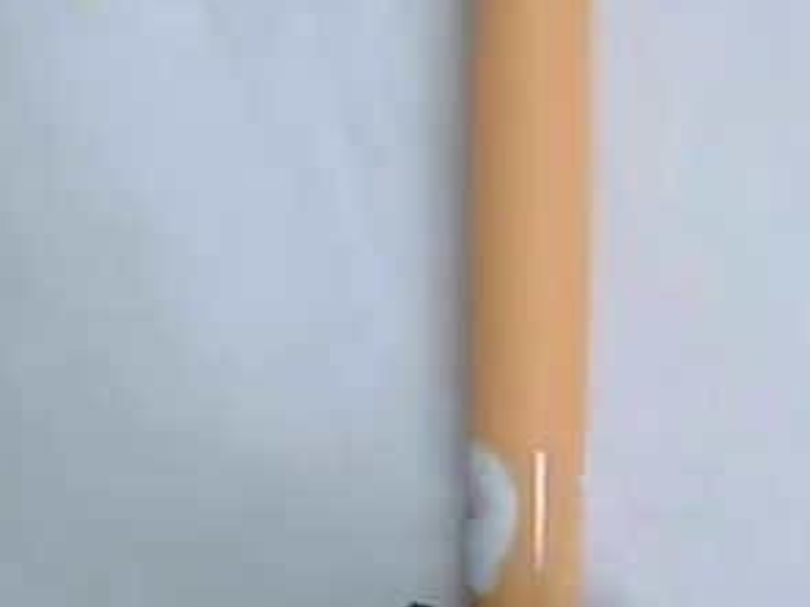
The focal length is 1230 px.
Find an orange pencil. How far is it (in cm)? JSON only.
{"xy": [531, 229], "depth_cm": 14.1}
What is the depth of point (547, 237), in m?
0.142
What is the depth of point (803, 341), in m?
0.148
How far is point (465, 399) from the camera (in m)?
0.149
